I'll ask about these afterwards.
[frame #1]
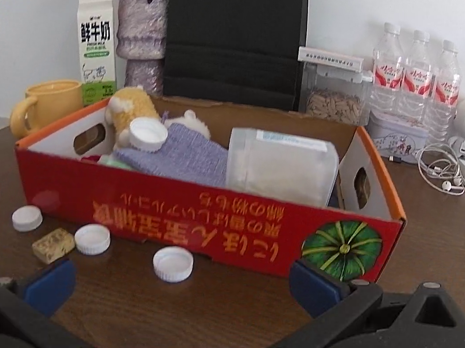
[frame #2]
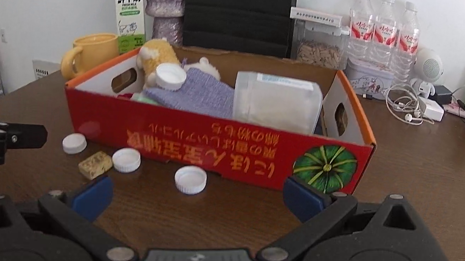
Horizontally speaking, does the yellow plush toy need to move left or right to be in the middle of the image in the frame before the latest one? Right.
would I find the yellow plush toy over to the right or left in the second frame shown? Left.
